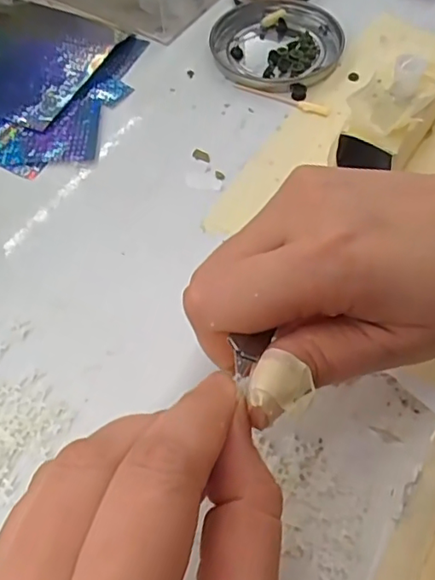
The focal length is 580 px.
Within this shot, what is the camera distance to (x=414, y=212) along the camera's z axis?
17.7 cm

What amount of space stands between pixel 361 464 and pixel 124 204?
0.546 ft

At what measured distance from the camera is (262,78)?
1.086 ft

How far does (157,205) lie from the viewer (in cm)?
29.3

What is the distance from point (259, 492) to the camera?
0.486 ft

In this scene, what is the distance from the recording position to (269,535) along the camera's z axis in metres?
0.144

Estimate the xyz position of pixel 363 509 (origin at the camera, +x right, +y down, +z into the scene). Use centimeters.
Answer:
(5.3, 7.9, 21.3)

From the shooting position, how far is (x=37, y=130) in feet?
1.051

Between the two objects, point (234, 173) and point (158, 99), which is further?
point (158, 99)

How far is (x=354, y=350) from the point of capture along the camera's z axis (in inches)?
6.76

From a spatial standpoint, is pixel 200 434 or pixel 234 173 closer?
pixel 200 434

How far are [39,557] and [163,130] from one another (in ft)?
0.808

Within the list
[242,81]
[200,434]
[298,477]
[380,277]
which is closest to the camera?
[200,434]

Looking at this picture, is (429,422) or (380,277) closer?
(380,277)

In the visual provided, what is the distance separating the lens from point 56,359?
0.824 feet

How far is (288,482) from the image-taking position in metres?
0.218

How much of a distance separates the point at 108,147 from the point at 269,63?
0.112 metres

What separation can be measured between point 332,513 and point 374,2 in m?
0.317

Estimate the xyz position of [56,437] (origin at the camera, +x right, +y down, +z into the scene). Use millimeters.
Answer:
(-63, 58, 233)

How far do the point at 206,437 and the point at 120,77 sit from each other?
270mm

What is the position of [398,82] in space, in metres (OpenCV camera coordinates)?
(0.087, -0.100, 0.270)

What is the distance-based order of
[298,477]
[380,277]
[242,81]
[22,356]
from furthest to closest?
[242,81] → [22,356] → [298,477] → [380,277]
